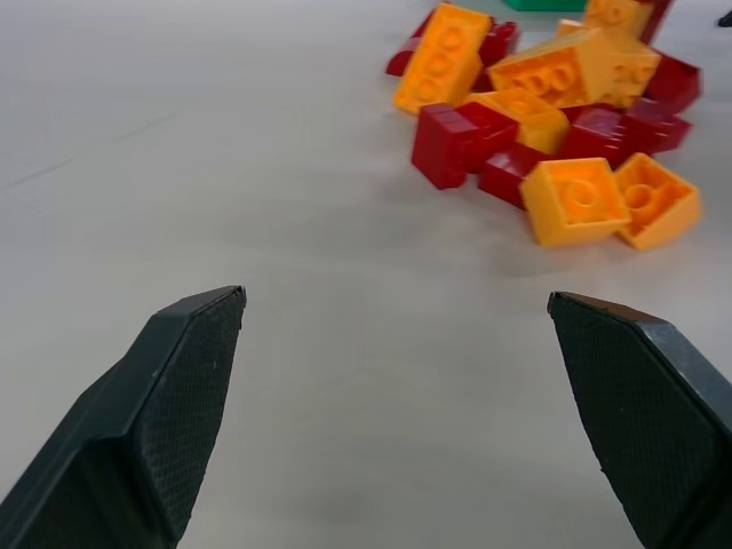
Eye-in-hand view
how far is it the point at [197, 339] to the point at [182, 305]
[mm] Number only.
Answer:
11
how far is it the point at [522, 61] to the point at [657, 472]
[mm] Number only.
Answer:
208
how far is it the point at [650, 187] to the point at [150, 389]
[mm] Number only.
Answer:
201
